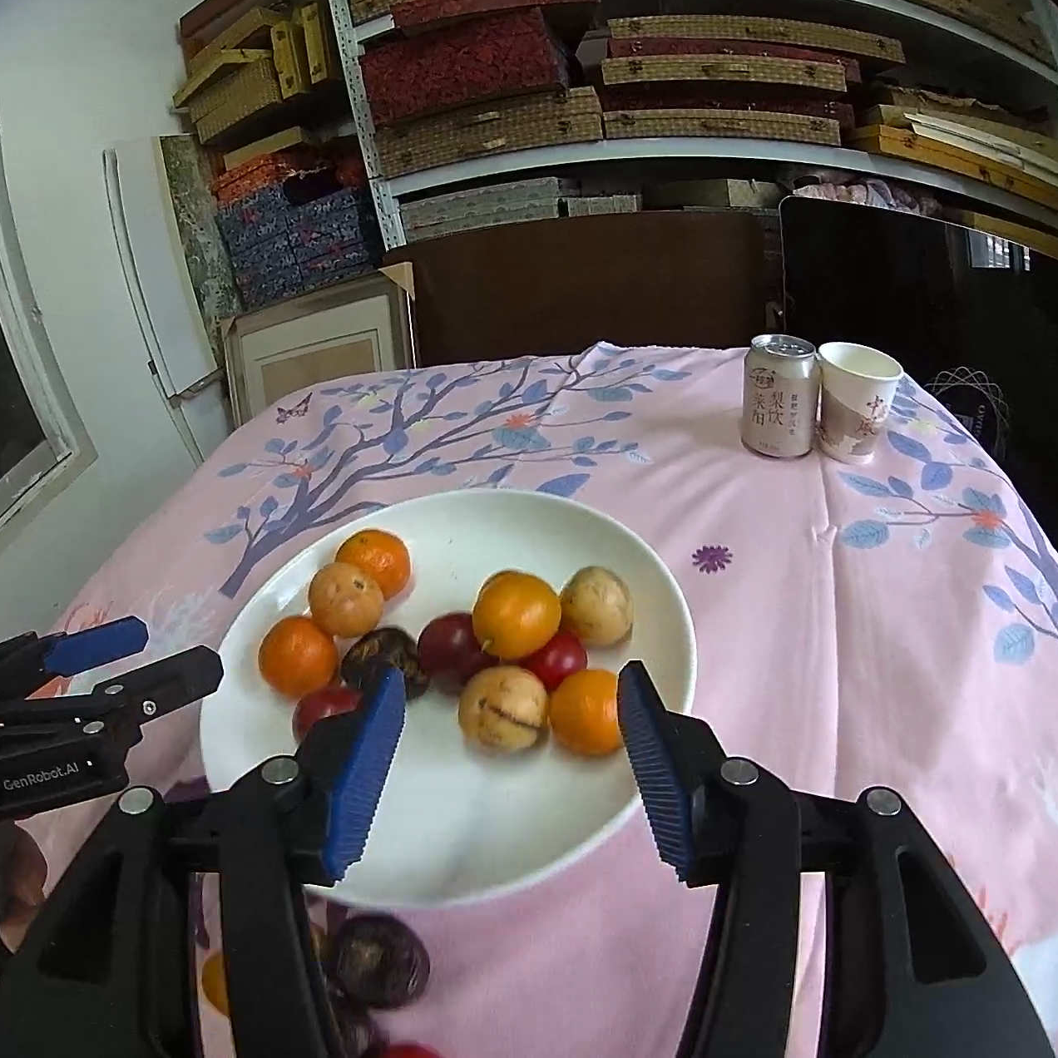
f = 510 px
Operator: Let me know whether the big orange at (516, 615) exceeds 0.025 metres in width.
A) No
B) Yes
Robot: B
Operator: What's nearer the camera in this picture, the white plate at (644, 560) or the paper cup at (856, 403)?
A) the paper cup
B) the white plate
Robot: B
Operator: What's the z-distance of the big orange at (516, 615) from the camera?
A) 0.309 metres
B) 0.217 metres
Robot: B
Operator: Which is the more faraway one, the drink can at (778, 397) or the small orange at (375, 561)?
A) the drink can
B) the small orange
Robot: A
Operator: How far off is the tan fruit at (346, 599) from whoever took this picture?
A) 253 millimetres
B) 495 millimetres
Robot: A
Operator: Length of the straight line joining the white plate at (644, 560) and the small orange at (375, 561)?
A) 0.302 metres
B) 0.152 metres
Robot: B
